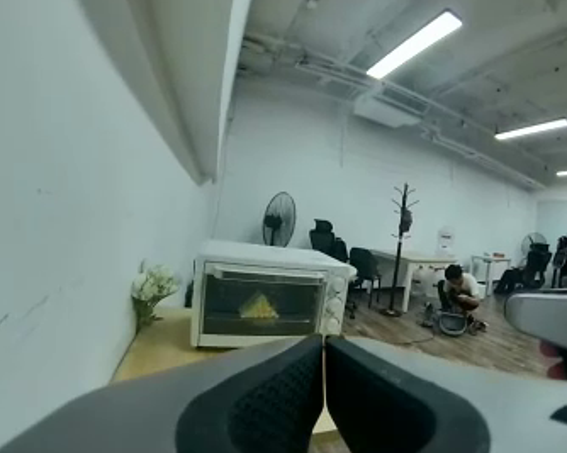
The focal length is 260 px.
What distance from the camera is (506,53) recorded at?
1978 millimetres

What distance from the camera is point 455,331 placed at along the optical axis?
241.6cm

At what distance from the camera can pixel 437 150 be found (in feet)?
13.691

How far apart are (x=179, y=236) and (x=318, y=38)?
2.645 metres

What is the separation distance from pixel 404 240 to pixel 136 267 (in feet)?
13.629

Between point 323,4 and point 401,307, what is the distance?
147.36 inches

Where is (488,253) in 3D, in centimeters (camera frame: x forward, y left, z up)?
(452.2, -439.3, -64.1)

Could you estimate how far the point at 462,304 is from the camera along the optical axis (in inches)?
105.67

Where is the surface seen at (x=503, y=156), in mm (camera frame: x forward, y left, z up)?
(4102, -4560, 1443)

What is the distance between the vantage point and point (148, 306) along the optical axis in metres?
0.698

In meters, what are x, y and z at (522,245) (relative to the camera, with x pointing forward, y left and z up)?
(4.830, -5.922, -0.543)

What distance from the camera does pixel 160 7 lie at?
371 millimetres

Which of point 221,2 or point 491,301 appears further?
point 491,301

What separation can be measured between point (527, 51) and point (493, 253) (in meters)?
4.253

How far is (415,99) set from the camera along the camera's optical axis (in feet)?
10.309

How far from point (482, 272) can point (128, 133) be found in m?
5.943

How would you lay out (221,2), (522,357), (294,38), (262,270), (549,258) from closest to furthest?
1. (221,2)
2. (262,270)
3. (522,357)
4. (294,38)
5. (549,258)

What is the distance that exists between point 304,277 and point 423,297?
13.232ft

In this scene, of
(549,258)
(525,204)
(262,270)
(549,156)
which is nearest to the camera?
(262,270)

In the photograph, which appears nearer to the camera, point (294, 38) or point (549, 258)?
point (294, 38)

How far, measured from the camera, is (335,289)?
706 millimetres

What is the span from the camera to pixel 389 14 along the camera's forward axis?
75.24 inches

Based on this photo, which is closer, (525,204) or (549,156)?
(549,156)
